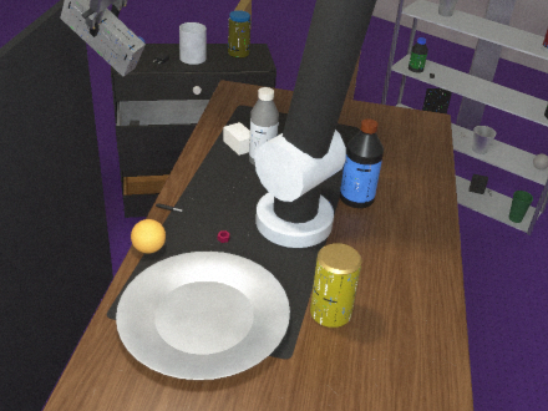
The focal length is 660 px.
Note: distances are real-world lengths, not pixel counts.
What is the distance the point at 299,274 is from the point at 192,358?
24.4 centimetres

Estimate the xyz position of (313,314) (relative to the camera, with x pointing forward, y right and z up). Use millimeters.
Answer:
(1021, 61, -169)

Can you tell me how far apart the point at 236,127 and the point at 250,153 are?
8.5cm

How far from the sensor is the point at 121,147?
213.0 centimetres

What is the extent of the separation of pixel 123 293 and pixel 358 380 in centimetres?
37.8

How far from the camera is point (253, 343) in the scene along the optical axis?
97.3cm

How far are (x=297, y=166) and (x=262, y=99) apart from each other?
0.871 ft

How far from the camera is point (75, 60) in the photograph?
5.259 ft

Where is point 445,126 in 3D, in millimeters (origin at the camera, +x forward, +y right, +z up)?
(1522, 403, 186)

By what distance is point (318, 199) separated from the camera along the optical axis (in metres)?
1.152

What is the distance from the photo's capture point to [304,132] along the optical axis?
3.382 feet

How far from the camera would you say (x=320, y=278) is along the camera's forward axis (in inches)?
38.05

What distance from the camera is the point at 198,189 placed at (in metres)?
1.271

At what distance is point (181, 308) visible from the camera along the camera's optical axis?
1.027 meters

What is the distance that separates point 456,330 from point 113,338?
1.714 ft

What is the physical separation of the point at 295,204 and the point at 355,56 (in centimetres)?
29.4

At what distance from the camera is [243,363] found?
93.8cm

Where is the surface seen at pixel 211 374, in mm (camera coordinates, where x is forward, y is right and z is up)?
(919, -86, -232)
